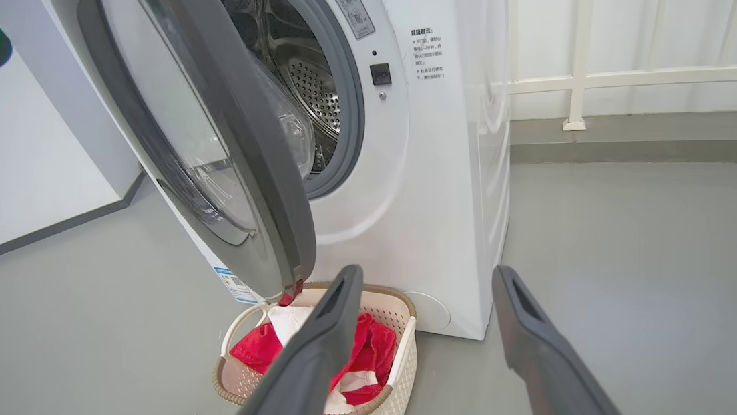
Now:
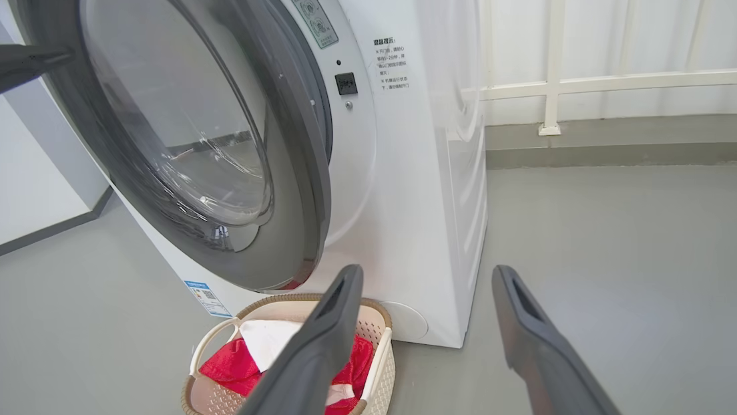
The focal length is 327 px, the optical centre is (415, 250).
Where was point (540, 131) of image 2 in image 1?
[565, 126]
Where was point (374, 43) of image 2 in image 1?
[411, 33]
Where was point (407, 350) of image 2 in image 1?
[428, 341]
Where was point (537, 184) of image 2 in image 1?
[560, 180]
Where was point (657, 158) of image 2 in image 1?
[685, 155]
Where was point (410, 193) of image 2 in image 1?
[439, 183]
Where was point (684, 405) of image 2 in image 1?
[710, 404]
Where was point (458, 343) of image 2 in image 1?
[480, 336]
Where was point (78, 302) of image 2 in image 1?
[110, 286]
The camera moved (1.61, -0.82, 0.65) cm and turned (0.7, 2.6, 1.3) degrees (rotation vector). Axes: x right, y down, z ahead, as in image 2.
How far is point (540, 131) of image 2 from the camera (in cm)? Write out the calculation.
In image 1: (565, 126)
Lens distortion: small
Without the rotation = (565, 126) rotated by (-0.7, -2.6, -1.3) degrees = (544, 130)
Shift in x = 544 - 540 = 4 px, too small to triangulate
Depth ≈ 116.0 cm
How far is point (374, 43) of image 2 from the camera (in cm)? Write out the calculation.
In image 1: (411, 33)
Lens distortion: small
Without the rotation = (411, 33) rotated by (-0.7, -2.6, -1.3) degrees = (391, 39)
Shift in x = 391 - 374 = 17 px
Pixels from centre = 391 - 415 = -24 px
Depth = (focal length · move right - pixels from centre · move ahead) / shift = (327 · 1.61 - (-24) · 0.65) / 17 = (526.47 - (-15.6)) / 17 = 542.07 / 17 = 31.9 cm
